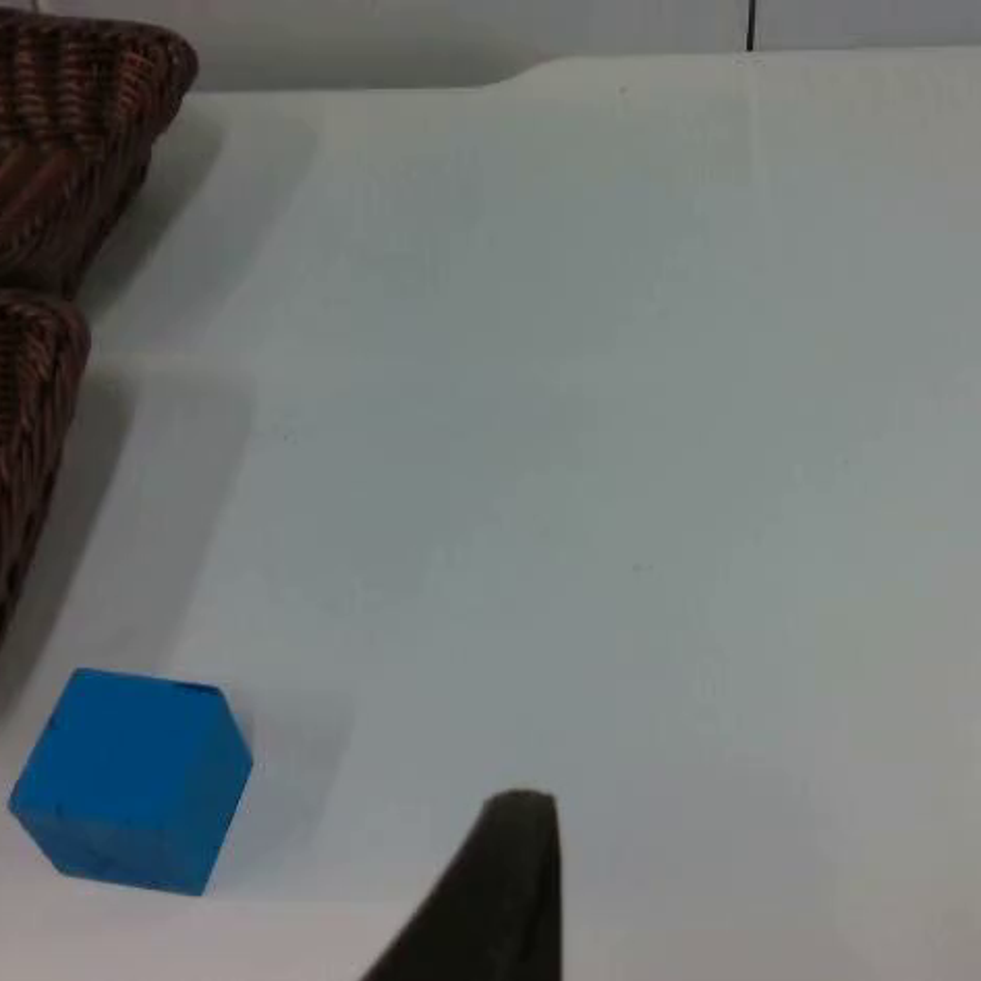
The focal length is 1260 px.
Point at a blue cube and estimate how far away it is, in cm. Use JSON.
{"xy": [129, 787], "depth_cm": 38.2}
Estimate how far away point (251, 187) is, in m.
0.651
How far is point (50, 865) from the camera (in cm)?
41.6
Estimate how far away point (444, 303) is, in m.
0.591
